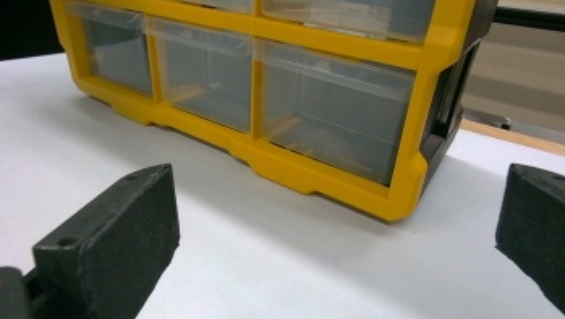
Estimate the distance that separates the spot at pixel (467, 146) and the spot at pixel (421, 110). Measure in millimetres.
193 millimetres.
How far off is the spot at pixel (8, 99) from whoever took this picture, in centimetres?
40.2 centimetres.
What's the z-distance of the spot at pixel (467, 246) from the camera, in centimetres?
22.2 centimetres.
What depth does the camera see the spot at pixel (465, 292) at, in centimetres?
19.0 centimetres.
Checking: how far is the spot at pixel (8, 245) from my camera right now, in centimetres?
21.3 centimetres.
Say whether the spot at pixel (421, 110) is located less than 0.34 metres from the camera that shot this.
Yep.
